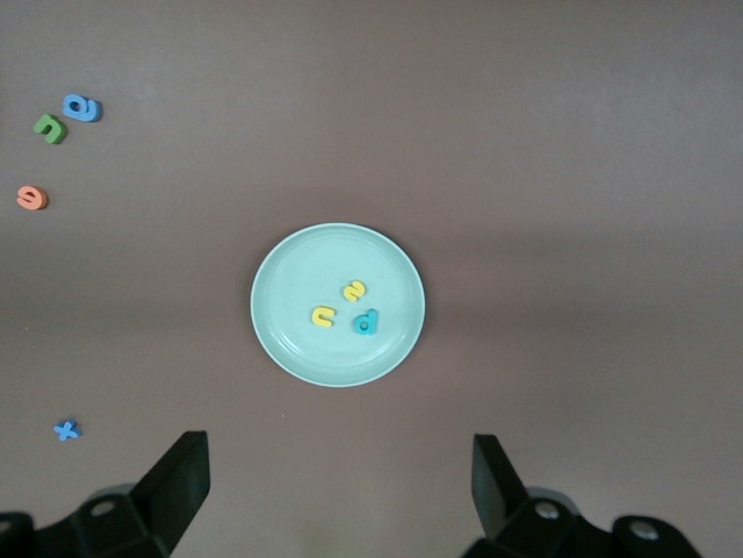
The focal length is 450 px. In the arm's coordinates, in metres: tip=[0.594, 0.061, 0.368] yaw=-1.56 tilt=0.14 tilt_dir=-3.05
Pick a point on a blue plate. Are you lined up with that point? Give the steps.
Blue plate: pixel (337, 331)
Where the gripper would land: (357, 253)
Error right in the image: about -0.027 m
Error up in the image: about -0.097 m
Image right, in the arm's axes = (cos(yaw), sin(yaw)) = (cos(-1.56), sin(-1.56)) = (0.011, -1.000)
Image up, in the arm's axes = (-sin(yaw), cos(yaw)) = (1.000, 0.011)
Move = error right * image right + error up * image up = -0.027 * (0.011, -1.000) + (-0.097) * (1.000, 0.011) = (-0.097, 0.026) m
Goal = tip + move = (0.594, 0.061) + (-0.097, 0.026) = (0.497, 0.087) m
Distance to move = sqrt((-0.097)^2 + 0.026^2) = 0.100 m
Lined up (within 0.02 m)? 0.100 >= 0.02, so no
